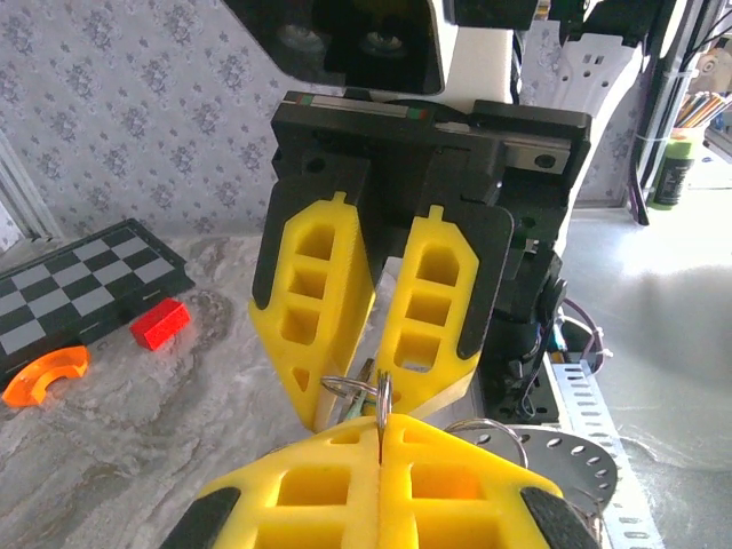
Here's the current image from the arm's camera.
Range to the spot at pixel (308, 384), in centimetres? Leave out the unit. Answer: 12.1
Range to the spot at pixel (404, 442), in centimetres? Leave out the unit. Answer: 7.9
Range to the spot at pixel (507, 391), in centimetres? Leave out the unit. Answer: 44.6
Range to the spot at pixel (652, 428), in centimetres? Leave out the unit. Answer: 41.8
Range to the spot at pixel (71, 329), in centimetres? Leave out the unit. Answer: 52.0
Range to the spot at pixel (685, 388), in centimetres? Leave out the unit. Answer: 44.8
